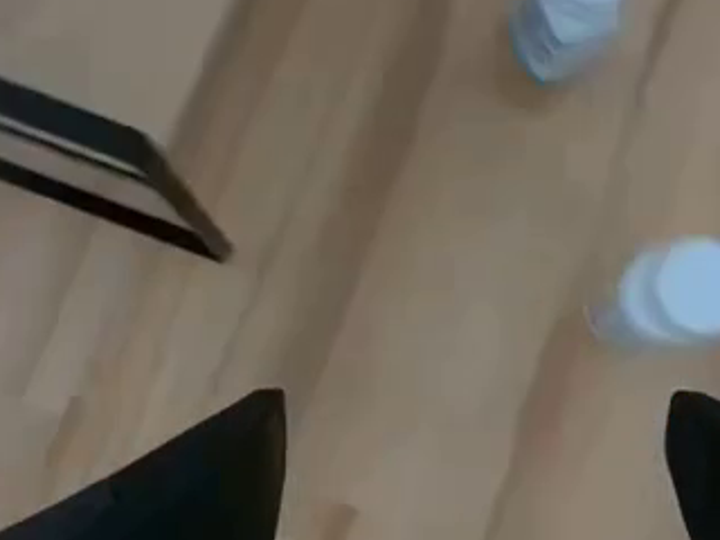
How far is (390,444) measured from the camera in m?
0.392

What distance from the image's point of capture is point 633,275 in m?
0.341

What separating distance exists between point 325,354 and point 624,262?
179 mm

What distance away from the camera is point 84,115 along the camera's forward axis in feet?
0.744

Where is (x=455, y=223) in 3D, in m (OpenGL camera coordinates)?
(0.055, 0.026, -0.411)

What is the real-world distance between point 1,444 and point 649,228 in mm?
372

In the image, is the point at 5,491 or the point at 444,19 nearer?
the point at 5,491

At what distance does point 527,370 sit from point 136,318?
8.44 inches

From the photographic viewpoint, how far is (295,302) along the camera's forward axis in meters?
0.402

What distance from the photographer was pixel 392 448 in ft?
1.284

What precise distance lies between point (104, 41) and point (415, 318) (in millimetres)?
211

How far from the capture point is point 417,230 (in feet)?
1.344

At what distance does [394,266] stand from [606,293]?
0.122 metres

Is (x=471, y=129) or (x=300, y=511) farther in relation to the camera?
(x=471, y=129)

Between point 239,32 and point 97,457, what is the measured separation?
0.244 metres

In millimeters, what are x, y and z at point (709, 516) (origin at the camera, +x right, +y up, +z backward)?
(45, -32, -89)

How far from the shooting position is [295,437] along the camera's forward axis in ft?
1.284

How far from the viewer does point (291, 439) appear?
0.391 metres

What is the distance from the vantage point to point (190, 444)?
0.085 meters

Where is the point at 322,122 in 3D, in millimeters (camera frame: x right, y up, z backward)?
(-20, 82, -417)

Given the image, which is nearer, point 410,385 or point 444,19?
point 410,385
